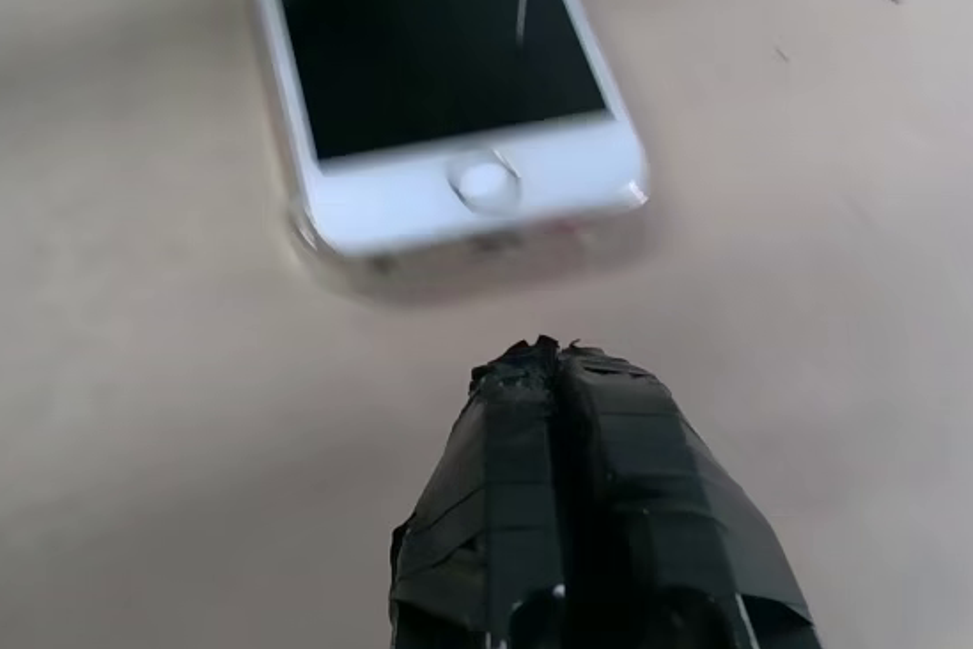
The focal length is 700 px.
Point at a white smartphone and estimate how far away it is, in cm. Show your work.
Pixel: (454, 110)
Endpoints: (276, 82), (588, 24)
Span in the image = sqrt((588 - 276)**2 + (82 - 24)**2) = 317 px
Physical span ~ 6.1 cm
Depth = focal length * physical span / span in the image = 700 * 6.1 / 317 = 13.5 cm
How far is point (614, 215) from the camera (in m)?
0.127
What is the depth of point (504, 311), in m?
0.121
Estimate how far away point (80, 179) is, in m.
0.119
